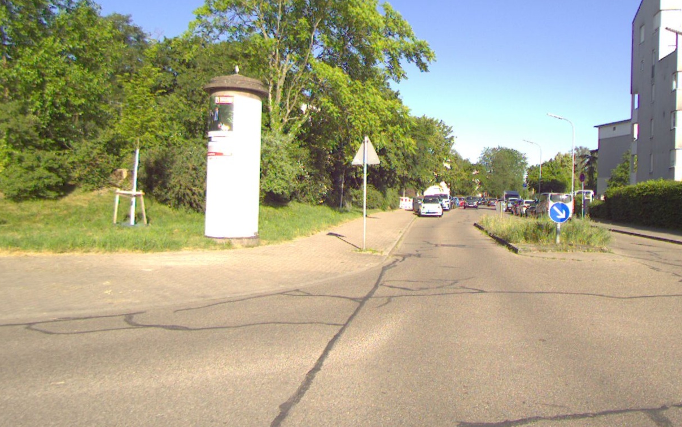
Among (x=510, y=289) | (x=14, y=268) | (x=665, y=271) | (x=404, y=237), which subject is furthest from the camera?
(x=404, y=237)

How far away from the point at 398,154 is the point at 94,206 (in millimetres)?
34749

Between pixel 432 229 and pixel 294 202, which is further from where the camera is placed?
pixel 294 202

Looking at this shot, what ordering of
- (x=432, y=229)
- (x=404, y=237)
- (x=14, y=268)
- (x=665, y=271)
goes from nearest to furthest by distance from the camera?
(x=14, y=268)
(x=665, y=271)
(x=404, y=237)
(x=432, y=229)

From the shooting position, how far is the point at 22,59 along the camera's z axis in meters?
19.1

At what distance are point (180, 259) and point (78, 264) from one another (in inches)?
70.7

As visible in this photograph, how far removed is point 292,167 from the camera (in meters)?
27.8

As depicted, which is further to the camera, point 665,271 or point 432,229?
point 432,229

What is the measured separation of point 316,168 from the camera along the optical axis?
31.9 meters

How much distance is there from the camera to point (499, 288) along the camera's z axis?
881 centimetres

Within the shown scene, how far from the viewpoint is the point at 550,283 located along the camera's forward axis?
926 cm

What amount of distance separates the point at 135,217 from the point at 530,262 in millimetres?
11122

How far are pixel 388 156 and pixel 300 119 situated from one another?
12467mm

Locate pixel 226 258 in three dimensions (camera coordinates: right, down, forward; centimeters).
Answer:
(-232, 87, 1141)

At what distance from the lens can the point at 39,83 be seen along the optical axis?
18023mm

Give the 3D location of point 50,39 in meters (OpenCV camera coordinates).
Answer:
(-9.44, -5.43, 18.33)

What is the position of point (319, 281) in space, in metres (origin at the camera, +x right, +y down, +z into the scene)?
(-0.35, 1.10, 9.42)

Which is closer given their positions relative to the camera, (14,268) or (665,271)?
(14,268)

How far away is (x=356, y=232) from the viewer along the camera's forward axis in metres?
18.0

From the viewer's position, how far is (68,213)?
17428 mm

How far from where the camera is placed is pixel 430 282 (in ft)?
30.5

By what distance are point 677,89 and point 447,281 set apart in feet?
127

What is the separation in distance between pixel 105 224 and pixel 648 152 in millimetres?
42173
